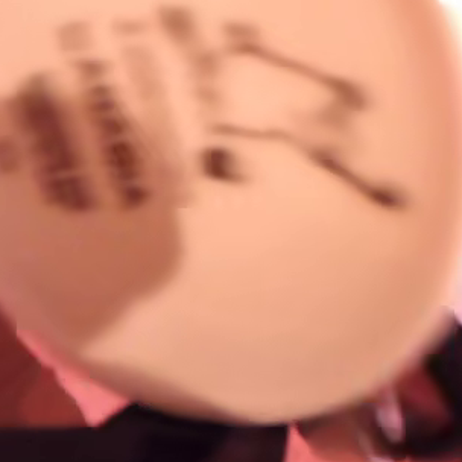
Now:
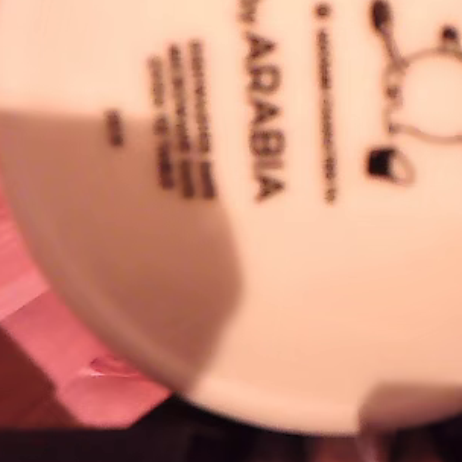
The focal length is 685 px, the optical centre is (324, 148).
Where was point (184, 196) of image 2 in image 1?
moved
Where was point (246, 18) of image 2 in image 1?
moved
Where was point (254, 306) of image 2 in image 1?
moved
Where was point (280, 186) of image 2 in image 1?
moved
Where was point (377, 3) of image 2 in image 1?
moved
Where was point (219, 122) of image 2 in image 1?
moved
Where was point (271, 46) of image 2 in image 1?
moved
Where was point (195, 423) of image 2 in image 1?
on the gripper
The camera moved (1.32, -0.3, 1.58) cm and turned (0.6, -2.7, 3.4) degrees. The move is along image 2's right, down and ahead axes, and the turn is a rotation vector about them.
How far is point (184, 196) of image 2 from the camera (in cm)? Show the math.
Same point in image 1: it moved, so can't triangulate
Depth: about 7.4 cm
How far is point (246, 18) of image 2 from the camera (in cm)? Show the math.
Same point in image 1: it moved, so can't triangulate
Depth: about 7.3 cm
